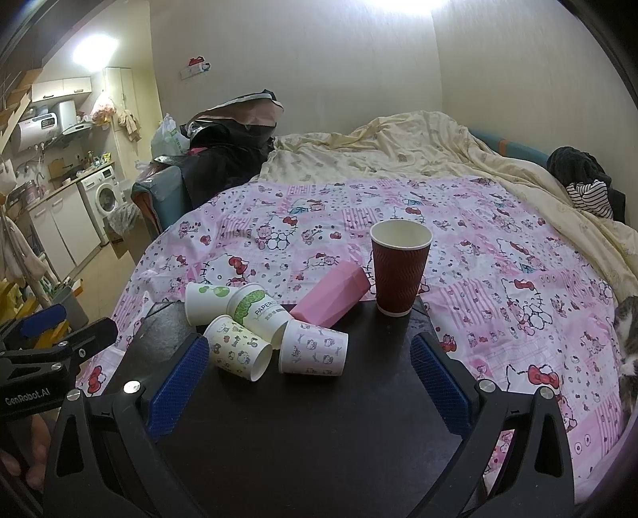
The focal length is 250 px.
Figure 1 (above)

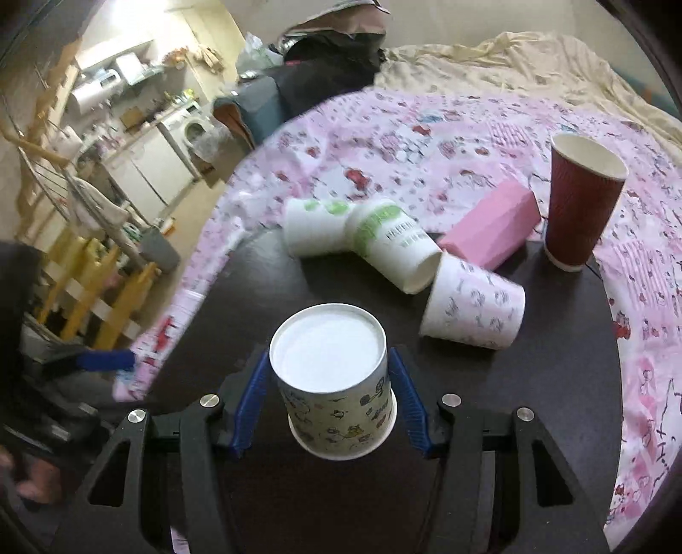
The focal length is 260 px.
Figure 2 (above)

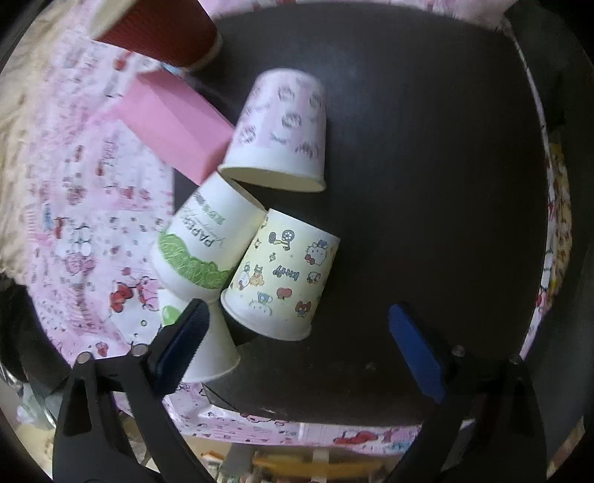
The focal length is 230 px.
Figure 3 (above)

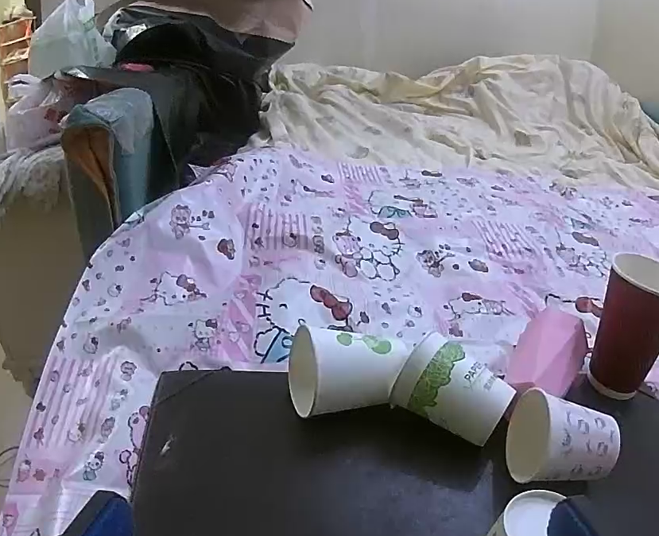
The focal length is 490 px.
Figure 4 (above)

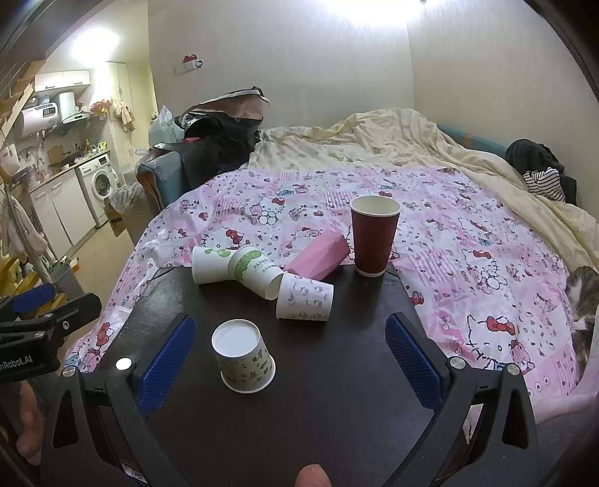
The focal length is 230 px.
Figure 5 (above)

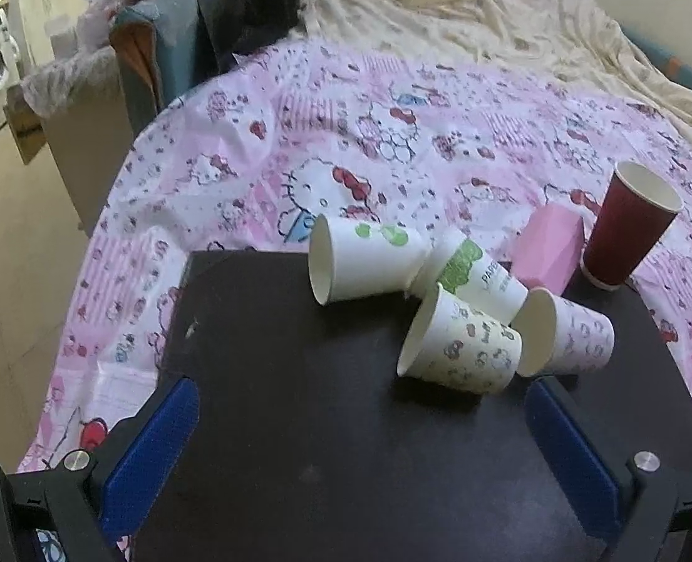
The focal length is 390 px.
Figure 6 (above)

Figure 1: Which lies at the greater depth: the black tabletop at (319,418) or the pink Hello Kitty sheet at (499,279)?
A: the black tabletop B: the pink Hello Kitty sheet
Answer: B
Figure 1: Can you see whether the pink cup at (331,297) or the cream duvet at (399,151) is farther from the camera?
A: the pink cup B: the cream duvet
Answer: B
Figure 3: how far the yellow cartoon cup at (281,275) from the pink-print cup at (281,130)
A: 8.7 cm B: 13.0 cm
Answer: A
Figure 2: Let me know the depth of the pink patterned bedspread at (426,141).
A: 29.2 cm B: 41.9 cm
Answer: B
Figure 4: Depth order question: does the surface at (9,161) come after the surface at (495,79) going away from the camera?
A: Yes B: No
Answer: B
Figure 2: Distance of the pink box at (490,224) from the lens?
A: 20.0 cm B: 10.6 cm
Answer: A
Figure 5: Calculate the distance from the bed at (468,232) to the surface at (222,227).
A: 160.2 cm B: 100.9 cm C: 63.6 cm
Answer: C
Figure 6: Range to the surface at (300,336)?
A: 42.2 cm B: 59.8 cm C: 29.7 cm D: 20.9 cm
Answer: C
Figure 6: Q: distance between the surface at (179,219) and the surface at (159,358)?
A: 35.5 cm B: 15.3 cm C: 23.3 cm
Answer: B
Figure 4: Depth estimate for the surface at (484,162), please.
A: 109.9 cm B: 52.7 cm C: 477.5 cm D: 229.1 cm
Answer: A
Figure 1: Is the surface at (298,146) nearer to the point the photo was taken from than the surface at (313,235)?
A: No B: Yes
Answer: A
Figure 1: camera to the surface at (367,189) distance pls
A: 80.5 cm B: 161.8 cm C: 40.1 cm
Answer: A
